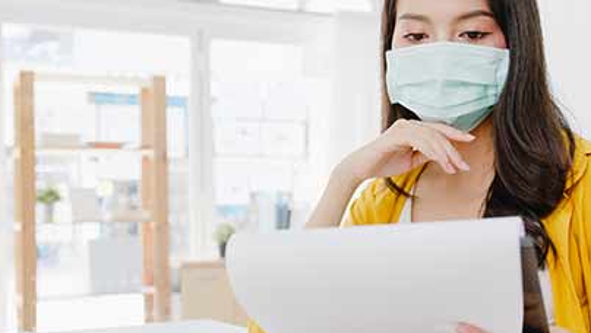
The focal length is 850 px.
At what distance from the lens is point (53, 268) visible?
4.93 meters

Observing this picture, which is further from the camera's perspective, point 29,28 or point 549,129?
point 29,28

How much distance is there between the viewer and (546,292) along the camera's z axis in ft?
4.13

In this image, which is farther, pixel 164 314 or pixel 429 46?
pixel 164 314

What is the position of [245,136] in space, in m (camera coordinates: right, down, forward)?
(-0.33, -0.20, 5.63)

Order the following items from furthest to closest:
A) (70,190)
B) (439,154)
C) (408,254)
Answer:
(70,190) → (439,154) → (408,254)

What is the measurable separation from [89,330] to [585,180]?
111cm

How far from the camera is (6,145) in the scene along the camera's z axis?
4.99 m

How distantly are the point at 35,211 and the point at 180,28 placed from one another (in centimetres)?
148

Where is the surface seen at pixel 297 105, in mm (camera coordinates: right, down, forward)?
(18, -416, 5857)

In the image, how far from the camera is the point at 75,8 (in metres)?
5.15

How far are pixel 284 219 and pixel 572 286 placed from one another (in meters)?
4.28

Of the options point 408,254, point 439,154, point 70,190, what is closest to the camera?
point 408,254

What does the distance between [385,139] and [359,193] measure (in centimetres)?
38

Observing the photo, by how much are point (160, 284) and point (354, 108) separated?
5.76 feet

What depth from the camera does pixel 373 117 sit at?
18.8 feet

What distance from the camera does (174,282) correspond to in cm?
536

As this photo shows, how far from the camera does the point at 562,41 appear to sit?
15.1 ft

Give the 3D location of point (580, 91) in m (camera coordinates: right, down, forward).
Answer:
(1.53, -0.41, 4.48)

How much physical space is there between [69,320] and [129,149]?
3.49ft

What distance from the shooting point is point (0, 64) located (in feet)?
16.3

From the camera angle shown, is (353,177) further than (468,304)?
Yes

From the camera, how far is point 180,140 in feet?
17.8
